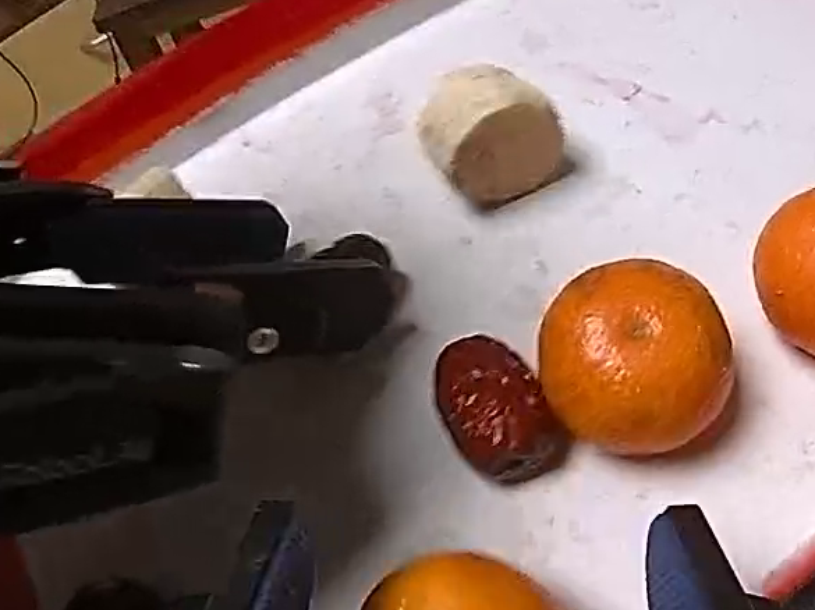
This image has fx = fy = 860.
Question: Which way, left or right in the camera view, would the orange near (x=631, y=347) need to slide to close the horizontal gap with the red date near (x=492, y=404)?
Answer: Left.

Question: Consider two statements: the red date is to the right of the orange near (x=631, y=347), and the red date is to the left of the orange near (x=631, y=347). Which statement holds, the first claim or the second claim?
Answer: The second claim.

